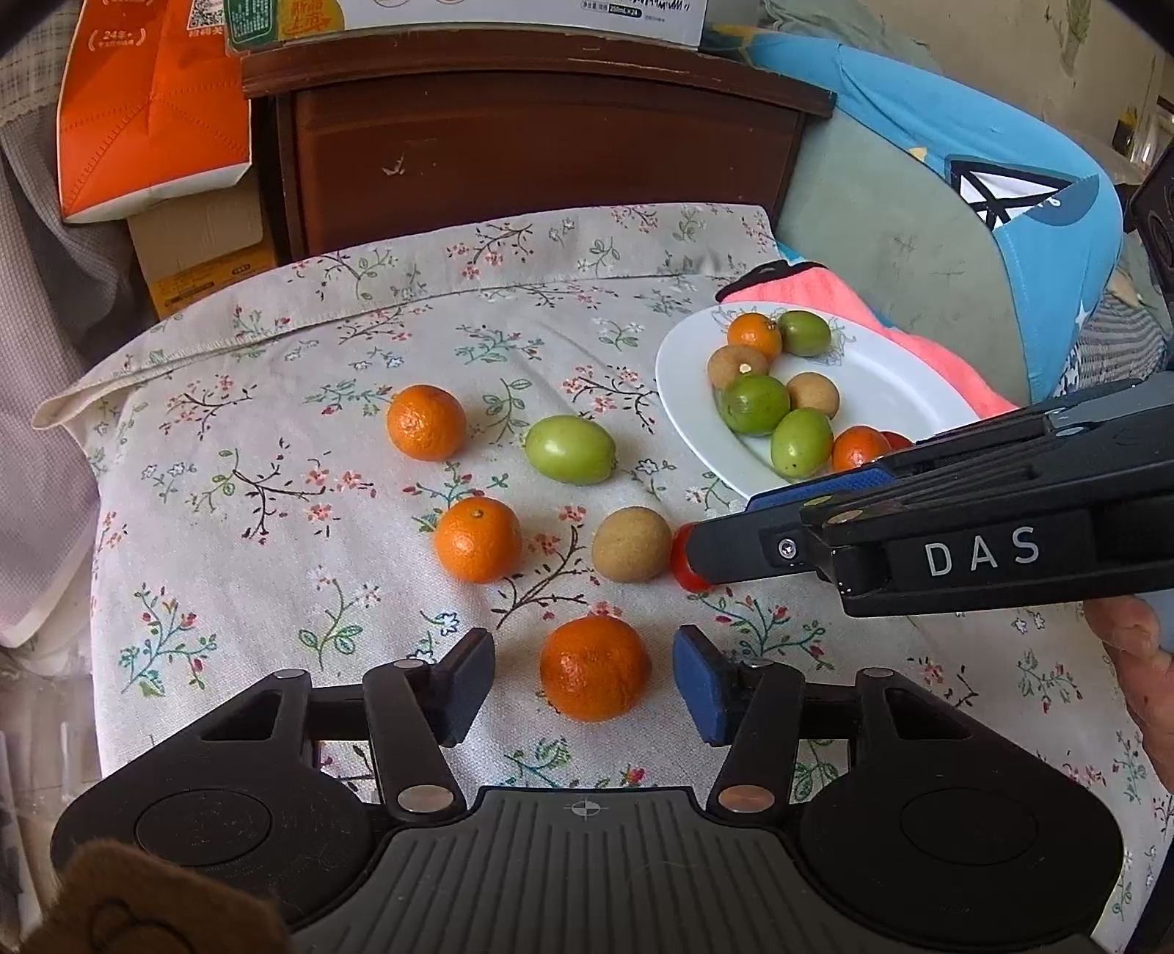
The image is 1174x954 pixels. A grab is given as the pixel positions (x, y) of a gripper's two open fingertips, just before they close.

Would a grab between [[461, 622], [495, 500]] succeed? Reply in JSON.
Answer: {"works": true}

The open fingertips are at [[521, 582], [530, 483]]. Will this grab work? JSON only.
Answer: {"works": false, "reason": "slips"}

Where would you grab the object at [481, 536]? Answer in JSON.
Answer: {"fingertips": [[407, 561], [550, 551]]}

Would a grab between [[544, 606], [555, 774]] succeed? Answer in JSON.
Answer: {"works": true}

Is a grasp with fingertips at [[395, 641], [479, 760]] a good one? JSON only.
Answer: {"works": false, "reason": "misses"}

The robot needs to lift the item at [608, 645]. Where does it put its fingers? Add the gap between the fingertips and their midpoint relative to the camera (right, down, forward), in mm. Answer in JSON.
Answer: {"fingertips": [[505, 680], [671, 686]], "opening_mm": 51, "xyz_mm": [0, 54, 162]}

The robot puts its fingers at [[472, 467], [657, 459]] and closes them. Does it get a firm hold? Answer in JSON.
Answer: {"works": true}

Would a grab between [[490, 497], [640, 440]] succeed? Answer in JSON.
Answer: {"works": true}

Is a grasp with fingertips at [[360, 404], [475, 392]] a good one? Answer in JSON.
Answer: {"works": false, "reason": "misses"}

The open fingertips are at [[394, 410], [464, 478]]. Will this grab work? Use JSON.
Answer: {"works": true}

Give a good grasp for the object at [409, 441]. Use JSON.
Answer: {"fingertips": [[366, 451], [492, 433]]}

